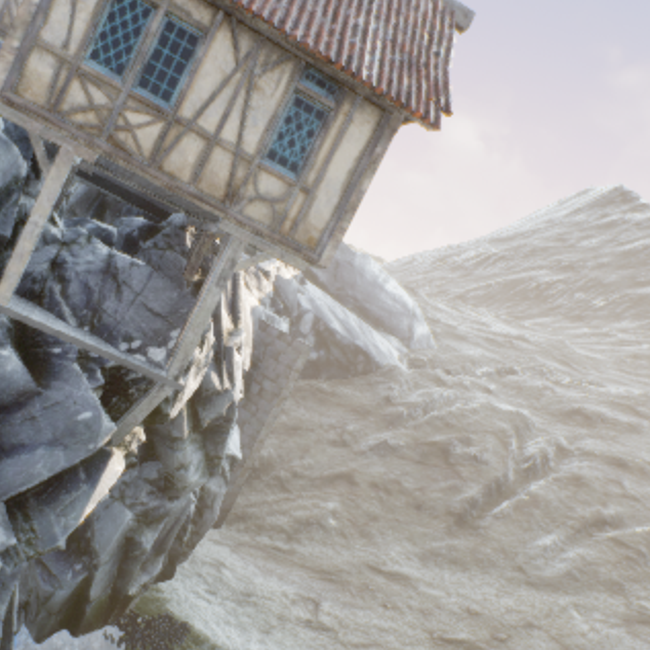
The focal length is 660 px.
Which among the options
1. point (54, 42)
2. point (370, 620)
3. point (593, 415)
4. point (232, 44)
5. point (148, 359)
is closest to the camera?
point (54, 42)

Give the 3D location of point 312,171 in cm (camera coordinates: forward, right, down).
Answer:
(1175, -29, -269)

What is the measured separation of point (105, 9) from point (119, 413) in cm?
693

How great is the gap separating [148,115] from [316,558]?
1788cm

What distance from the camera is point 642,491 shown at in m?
34.0

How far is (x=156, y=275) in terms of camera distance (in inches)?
503

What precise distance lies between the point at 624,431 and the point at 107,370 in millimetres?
37420

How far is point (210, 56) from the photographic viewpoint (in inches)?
425

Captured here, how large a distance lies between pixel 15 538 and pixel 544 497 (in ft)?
84.4

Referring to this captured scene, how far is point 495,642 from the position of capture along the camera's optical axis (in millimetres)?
21036

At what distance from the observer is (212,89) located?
35.8 feet

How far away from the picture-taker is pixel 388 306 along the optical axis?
159 feet

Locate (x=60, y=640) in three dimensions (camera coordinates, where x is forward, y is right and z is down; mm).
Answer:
(14003, -6063, 7250)

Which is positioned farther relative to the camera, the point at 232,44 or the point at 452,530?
the point at 452,530

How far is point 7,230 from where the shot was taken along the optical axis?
11.3 metres

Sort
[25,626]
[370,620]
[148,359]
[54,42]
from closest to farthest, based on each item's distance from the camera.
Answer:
[54,42], [148,359], [25,626], [370,620]

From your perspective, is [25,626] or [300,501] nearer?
[25,626]

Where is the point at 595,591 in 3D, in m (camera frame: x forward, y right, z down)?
(25.85, 9.70, 9.86)

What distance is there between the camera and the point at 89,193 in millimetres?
19297

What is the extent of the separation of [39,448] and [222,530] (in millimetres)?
15450

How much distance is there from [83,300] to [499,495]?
78.9ft

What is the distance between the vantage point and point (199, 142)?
36.0ft

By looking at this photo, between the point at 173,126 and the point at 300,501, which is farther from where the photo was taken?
the point at 300,501
